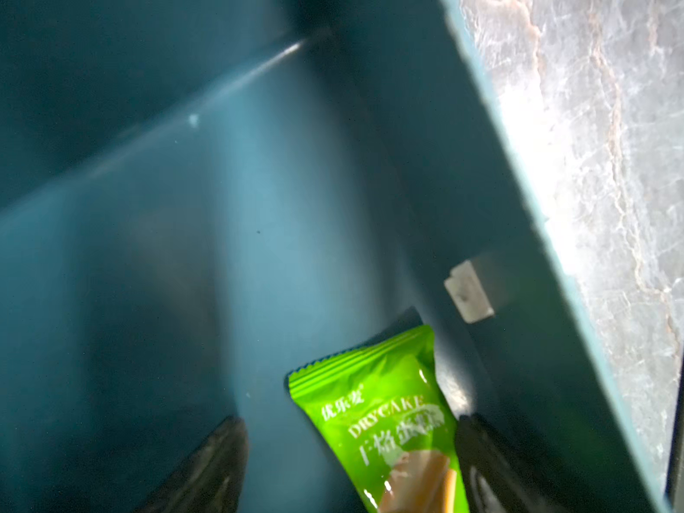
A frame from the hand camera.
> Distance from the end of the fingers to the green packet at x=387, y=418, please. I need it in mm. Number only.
17
